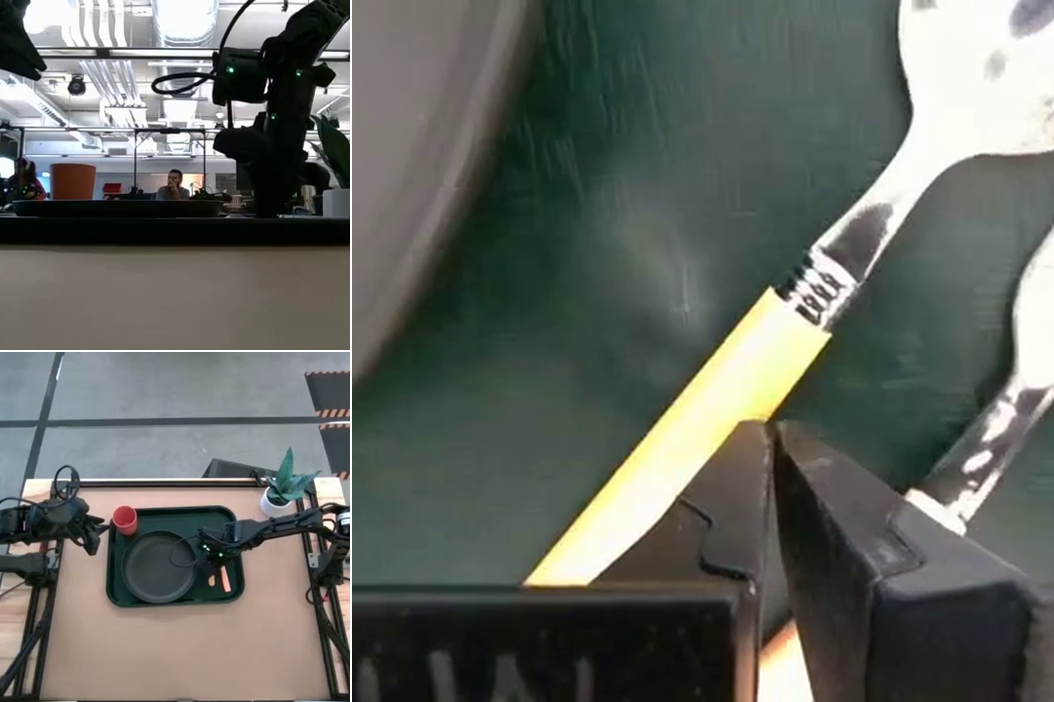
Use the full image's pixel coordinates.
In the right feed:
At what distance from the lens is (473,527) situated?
0.442 feet

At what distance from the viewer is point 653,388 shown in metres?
0.122

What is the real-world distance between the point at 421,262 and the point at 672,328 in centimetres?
5.0

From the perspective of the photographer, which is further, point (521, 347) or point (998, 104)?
point (521, 347)

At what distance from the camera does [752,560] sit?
62 millimetres

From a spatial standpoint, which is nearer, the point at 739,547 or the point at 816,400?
the point at 739,547

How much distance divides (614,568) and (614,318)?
0.219 feet

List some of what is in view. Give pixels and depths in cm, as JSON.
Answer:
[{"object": "spoon", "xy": [956, 118], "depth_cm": 10.1}]

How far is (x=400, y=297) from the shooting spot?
0.124 meters

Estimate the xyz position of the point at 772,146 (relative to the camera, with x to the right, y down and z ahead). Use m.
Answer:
(0.012, -0.036, 0.110)

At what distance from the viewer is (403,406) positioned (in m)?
0.132

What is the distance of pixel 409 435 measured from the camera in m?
0.133

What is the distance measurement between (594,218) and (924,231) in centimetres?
5.9

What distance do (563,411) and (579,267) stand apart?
0.095 ft

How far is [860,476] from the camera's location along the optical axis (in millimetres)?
81

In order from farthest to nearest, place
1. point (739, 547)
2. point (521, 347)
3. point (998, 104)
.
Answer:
point (521, 347) → point (998, 104) → point (739, 547)

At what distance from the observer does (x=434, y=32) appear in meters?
0.114

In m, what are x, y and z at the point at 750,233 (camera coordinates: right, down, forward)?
(0.009, -0.021, 0.113)
